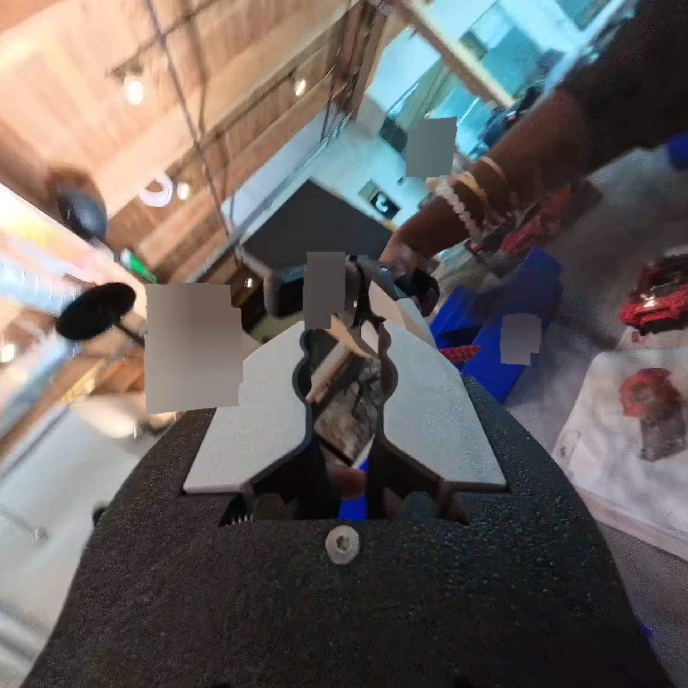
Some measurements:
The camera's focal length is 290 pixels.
Is the spot at [175, 473] farther from the camera than the red lego car @ [655, 297]? Yes or no? Answer: No
Would you say the printed sheet @ [614, 484] sits under 20cm away from the camera? Yes or no? Answer: No
How far is the red lego car @ [655, 297] away from the printed sheet @ [614, 484]? Answer: Roughly 21.8cm
Distance of the spot at [232, 80] from the lens? Answer: Roughly 303.8cm
